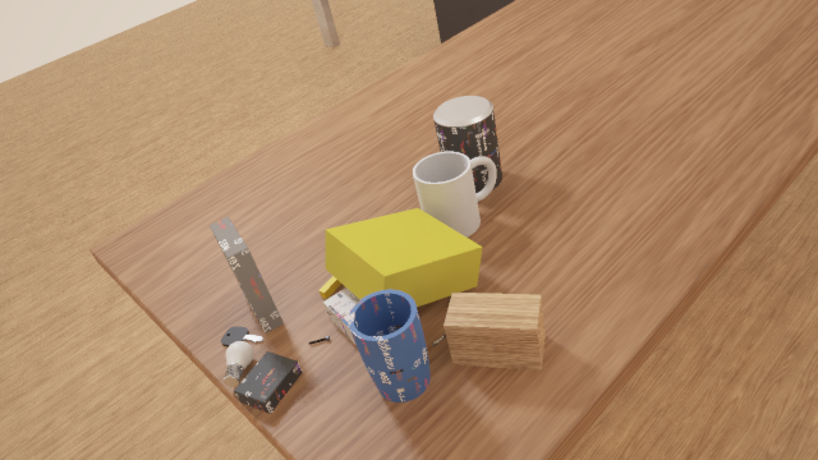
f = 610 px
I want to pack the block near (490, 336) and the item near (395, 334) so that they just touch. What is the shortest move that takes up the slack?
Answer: 19 mm
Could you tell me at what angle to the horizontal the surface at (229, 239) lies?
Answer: 0°
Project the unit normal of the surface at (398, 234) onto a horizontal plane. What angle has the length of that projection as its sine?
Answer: 19°
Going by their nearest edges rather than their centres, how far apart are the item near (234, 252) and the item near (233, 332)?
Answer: 6 mm
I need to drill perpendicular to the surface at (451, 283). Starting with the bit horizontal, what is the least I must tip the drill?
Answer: 0°
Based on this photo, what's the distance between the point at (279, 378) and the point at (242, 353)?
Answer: 57 mm
